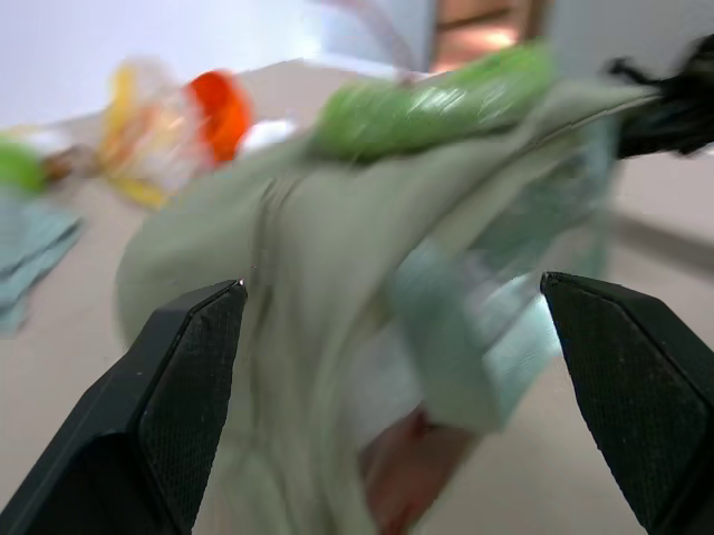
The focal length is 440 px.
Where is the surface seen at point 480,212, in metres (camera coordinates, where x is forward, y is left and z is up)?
(0.127, -0.035, 0.016)

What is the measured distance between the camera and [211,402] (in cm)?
8.0

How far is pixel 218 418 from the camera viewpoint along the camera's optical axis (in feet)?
0.270

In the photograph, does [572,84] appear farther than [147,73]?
No

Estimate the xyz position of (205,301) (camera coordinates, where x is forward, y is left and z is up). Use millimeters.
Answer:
(84, 29, -6)

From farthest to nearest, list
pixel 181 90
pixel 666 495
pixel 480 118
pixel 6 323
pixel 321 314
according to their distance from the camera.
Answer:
1. pixel 181 90
2. pixel 6 323
3. pixel 480 118
4. pixel 321 314
5. pixel 666 495

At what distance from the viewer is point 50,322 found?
0.906ft

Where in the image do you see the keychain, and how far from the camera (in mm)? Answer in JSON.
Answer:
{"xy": [434, 100], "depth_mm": 129}

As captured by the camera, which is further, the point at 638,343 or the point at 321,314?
the point at 321,314

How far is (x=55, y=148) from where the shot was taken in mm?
397

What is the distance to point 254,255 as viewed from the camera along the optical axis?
0.113 m

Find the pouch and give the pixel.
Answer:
[325, 268]

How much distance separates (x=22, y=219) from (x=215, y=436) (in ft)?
1.087

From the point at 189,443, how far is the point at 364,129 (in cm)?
9.3

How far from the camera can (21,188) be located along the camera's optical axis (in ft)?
1.125

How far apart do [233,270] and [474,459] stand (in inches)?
6.33

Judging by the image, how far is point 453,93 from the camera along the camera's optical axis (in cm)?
13.0

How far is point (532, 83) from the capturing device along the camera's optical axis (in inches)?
5.64
